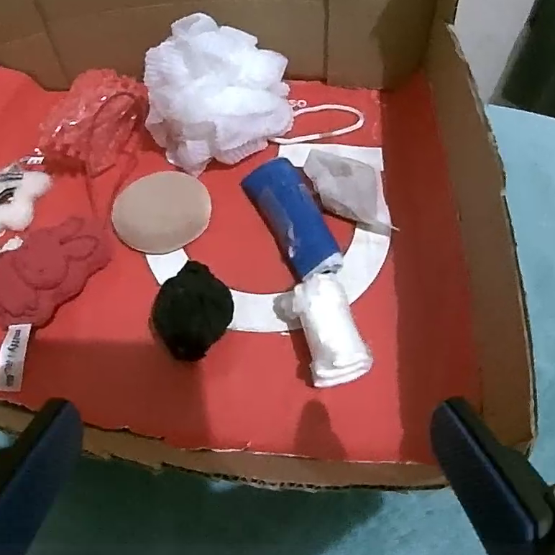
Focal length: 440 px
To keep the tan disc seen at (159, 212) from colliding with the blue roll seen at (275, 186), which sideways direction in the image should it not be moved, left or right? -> right
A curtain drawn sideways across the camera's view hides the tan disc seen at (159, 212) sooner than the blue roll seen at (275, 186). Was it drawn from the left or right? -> left
